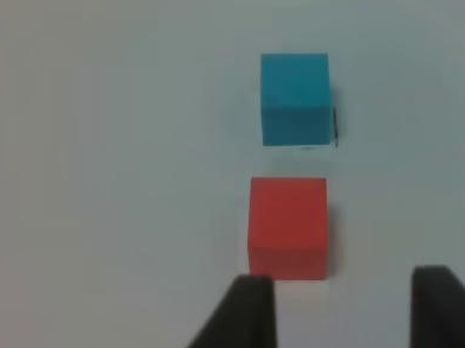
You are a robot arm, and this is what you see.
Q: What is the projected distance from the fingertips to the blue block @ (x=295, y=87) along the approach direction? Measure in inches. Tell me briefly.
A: To be level with the blue block @ (x=295, y=87), the gripper must still advance 11.7 inches.
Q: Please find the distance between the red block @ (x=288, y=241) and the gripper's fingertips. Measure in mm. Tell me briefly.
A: The distance from the fingertips to the red block @ (x=288, y=241) is 241 millimetres.
